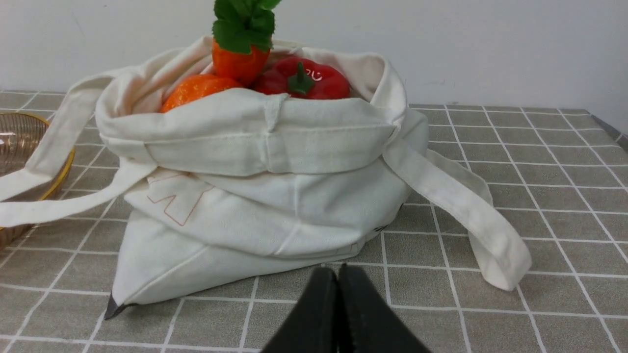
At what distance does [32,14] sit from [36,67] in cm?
6.7

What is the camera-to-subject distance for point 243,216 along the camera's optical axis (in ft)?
0.928

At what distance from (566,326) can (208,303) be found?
24.7 centimetres

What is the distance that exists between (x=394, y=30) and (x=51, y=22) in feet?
1.327

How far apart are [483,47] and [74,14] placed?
1.596 ft

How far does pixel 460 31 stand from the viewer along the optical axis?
534 millimetres

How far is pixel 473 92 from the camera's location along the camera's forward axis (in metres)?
0.584

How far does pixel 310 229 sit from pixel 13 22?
474 mm

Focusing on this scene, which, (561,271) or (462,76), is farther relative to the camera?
(462,76)

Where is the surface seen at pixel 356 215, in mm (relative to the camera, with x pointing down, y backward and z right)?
(24, -299, 29)

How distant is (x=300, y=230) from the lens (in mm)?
289

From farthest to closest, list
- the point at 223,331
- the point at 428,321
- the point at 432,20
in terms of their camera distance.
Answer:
1. the point at 432,20
2. the point at 223,331
3. the point at 428,321

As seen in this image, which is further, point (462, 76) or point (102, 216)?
point (462, 76)

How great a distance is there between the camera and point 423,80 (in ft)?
1.885

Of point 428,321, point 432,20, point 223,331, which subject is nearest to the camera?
point 428,321

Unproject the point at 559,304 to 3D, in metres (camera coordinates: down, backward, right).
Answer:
(0.029, -0.104, 0.057)

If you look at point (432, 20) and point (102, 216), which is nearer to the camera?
point (102, 216)

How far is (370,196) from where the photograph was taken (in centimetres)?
30.3

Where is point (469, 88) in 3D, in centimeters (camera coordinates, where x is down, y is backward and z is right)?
(-12.1, -58.0, 20.1)

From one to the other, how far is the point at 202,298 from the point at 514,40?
0.467 meters

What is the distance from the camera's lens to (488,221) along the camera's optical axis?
292mm

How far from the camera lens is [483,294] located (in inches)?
12.59

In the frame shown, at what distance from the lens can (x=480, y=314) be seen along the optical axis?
305mm
